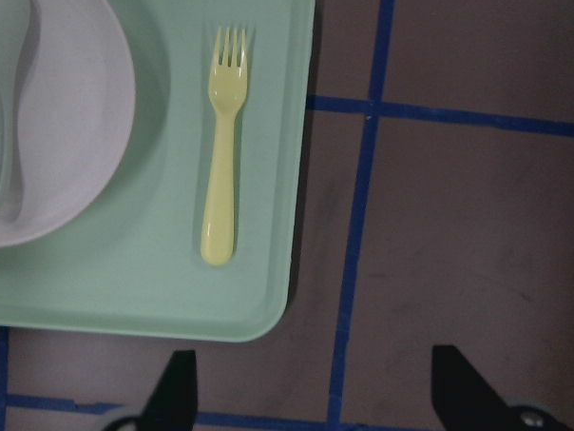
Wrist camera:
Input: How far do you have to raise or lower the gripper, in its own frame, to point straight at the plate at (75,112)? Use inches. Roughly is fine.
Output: It's 4 inches up.
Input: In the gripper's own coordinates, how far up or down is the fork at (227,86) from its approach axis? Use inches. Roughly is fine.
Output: Move 5 inches up.
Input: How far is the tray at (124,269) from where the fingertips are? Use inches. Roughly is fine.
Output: My estimate: 8 inches.
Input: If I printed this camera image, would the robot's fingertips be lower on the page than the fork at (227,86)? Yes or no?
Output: Yes.
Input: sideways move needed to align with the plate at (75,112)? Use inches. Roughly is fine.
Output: Roughly 6 inches left for the plate at (75,112).
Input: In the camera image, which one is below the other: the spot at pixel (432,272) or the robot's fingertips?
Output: In the camera image, the robot's fingertips are below the spot at pixel (432,272).
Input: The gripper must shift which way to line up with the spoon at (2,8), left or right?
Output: Left, judging by the image.
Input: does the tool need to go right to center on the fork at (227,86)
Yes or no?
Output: no
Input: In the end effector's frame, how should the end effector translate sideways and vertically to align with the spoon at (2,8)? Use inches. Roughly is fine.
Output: Move 7 inches left and 7 inches up.
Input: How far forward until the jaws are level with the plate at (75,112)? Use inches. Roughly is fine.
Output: Estimated 6 inches.
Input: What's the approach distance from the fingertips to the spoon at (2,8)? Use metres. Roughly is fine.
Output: 0.14 metres forward.
